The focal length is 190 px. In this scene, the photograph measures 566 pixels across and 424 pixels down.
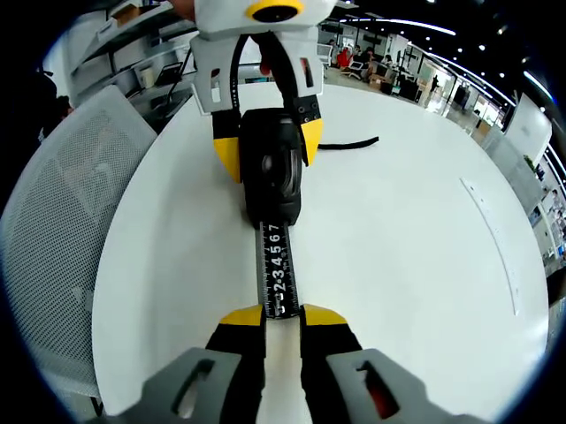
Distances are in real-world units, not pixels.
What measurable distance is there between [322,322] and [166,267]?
138 mm

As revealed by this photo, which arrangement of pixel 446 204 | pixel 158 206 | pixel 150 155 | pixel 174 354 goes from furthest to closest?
pixel 150 155 > pixel 446 204 > pixel 158 206 > pixel 174 354

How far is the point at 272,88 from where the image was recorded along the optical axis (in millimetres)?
416

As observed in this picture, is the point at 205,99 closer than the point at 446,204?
Yes

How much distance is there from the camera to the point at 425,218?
0.186m

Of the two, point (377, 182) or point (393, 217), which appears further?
point (377, 182)

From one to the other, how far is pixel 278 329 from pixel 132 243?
0.169 m

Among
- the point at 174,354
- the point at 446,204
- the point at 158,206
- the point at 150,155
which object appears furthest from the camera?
the point at 150,155

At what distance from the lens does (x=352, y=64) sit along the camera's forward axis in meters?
3.278

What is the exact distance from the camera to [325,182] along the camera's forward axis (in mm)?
206

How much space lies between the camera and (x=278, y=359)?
106mm

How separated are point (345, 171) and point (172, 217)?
207 millimetres

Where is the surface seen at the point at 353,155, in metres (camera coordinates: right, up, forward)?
(0.095, 0.091, 0.243)

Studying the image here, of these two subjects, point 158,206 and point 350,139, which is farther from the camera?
point 350,139

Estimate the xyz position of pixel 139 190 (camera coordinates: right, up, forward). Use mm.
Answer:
(-195, 38, 190)

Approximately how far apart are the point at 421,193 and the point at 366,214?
0.111 m

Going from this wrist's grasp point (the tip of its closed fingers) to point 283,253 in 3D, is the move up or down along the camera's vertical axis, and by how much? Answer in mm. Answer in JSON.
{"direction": "up", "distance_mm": 36}

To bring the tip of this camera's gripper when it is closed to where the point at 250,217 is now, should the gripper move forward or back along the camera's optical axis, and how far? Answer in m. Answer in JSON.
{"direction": "forward", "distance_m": 0.037}

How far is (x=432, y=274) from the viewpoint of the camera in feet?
0.474

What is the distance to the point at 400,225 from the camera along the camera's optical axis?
17.7 centimetres

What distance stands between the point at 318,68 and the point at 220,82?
0.258 feet

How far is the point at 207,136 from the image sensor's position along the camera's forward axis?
0.850 ft

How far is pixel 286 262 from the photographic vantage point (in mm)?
133

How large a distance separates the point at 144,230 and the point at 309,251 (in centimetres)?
17.2

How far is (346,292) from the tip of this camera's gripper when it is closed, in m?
0.046

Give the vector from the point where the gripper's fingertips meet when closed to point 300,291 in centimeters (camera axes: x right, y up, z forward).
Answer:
(0.7, 0.6, 1.2)

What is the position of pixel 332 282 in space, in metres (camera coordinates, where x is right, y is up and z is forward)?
(0.038, -0.051, 0.142)
